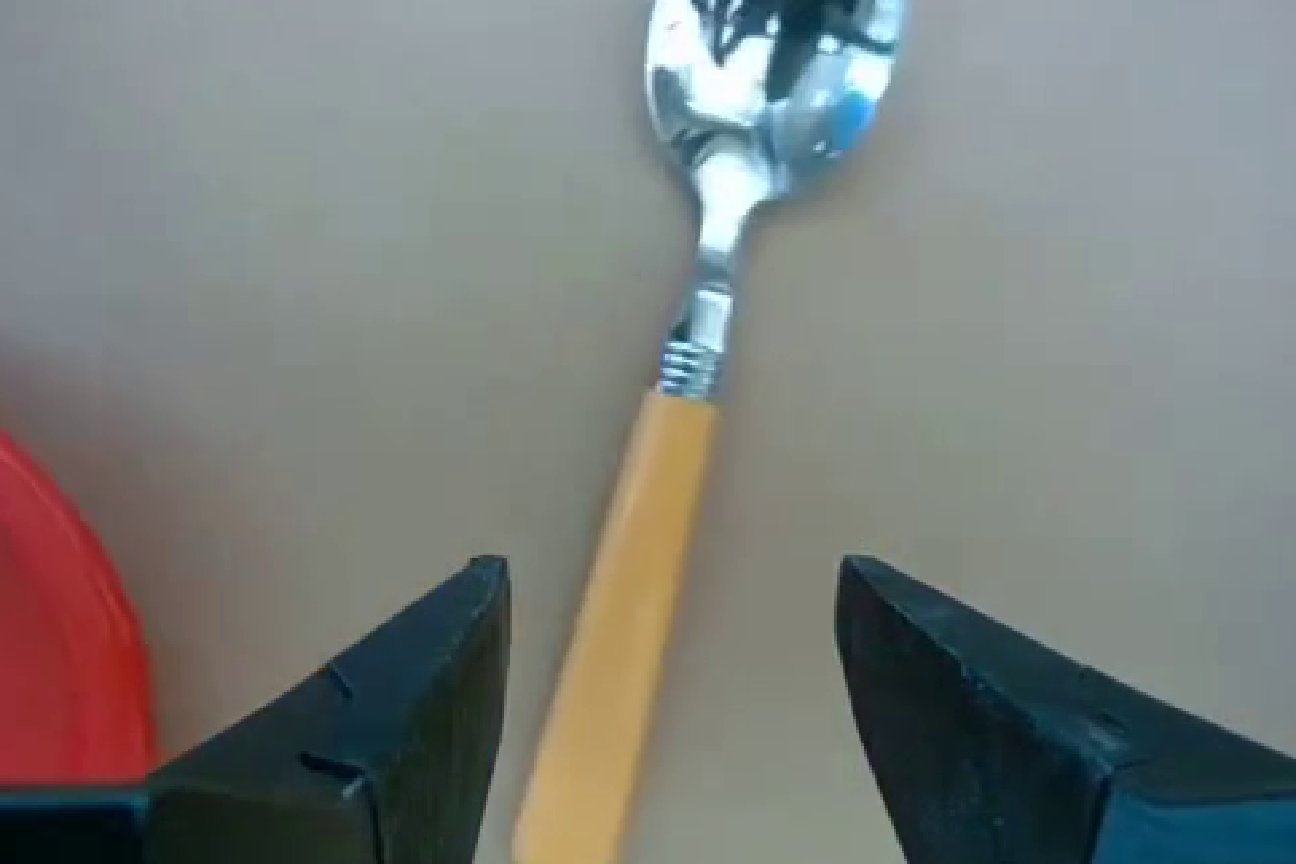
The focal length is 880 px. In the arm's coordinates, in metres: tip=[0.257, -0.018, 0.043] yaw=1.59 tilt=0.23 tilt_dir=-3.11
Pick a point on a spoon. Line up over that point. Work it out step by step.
Spoon: pixel (682, 382)
Where the gripper would land: (663, 491)
Offset right in the picture ≈ 0.004 m
Offset up in the picture ≈ 0.025 m
Picture right, in the arm's axes = (cos(yaw), sin(yaw)) = (cos(1.59), sin(1.59)) = (-0.019, 1.000)
Picture up, in the arm's axes = (-sin(yaw), cos(yaw)) = (-1.000, -0.019)
Move = offset right * picture right + offset up * picture up = 0.004 * (-0.019, 1.000) + 0.025 * (-1.000, -0.019) = (-0.025, 0.004) m
Goal = tip + move = (0.257, -0.018) + (-0.025, 0.004) = (0.232, -0.014) m
Distance to move = sqrt((-0.025)^2 + 0.004^2) = 0.025 m
Lined up before moving (within 0.02 m)? 0.025 >= 0.02, so no
